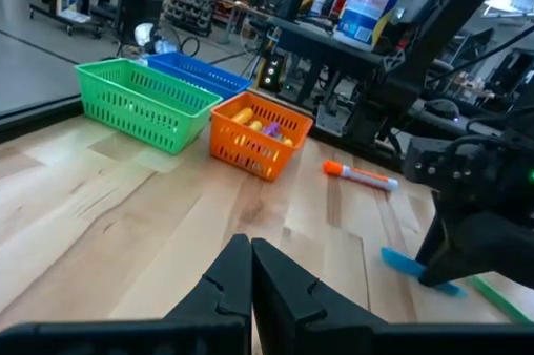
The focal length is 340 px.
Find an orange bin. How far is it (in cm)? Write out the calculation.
Position in the image: (253, 151)
Edges: (212, 116), (294, 151)
Apparent size = sqrt((294 - 212)^2 + (151 - 116)^2) = 89 px
Real size ≈ 10.1 cm
Distance from the camera = focal length * real size / apparent size = 340 * 10.1 / 89 = 38.6 cm
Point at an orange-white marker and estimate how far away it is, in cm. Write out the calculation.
Position in the image: (335, 168)
Edges: (322, 165), (397, 186)
Apparent size = sqrt((397 - 322)^2 + (186 - 165)^2) = 78 px
Real size ≈ 12.0 cm
Distance from the camera = focal length * real size / apparent size = 340 * 12.0 / 78 = 52.3 cm
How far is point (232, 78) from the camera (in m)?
0.58
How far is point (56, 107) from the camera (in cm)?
36.4
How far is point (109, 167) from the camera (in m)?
0.34
